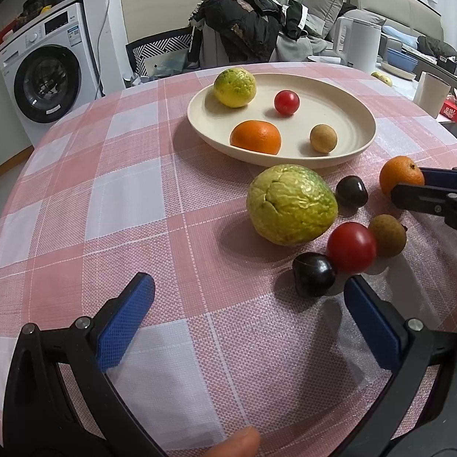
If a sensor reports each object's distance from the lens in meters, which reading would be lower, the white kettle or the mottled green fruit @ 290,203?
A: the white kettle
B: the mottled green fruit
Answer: B
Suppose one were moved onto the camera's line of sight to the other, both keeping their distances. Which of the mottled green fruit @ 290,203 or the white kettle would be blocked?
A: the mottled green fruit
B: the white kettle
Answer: B
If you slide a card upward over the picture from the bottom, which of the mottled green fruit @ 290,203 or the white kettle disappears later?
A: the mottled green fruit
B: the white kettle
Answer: B
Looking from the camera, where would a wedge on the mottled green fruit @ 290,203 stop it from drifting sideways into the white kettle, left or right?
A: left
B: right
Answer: B
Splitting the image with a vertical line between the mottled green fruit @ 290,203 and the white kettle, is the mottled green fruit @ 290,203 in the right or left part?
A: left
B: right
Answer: A
